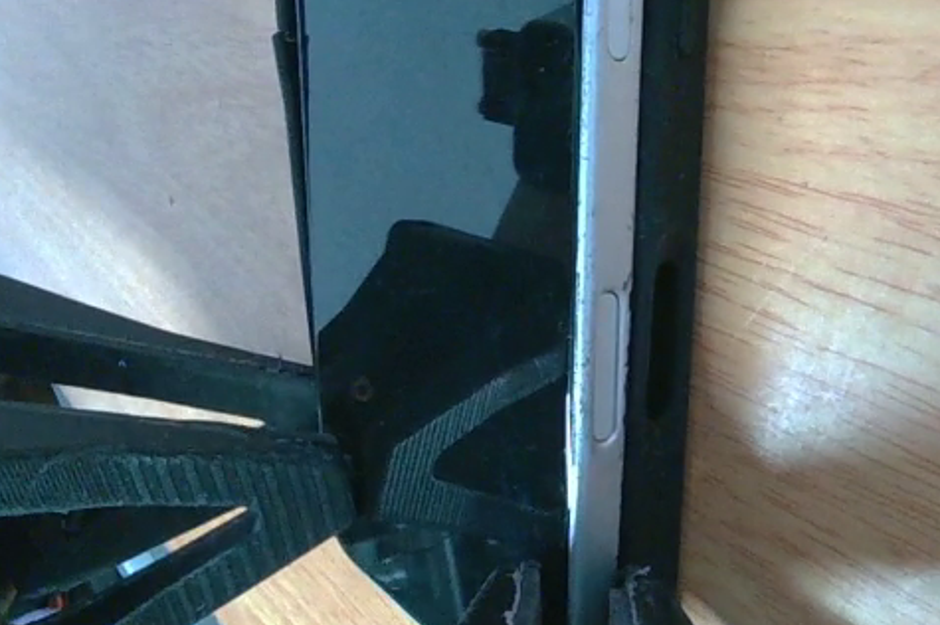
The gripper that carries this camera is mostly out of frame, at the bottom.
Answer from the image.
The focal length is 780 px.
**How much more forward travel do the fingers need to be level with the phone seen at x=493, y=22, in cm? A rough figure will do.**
3 centimetres

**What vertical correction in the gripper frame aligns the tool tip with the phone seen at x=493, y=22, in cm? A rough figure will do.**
up by 7 centimetres

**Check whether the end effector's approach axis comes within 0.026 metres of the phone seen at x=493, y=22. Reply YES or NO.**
NO

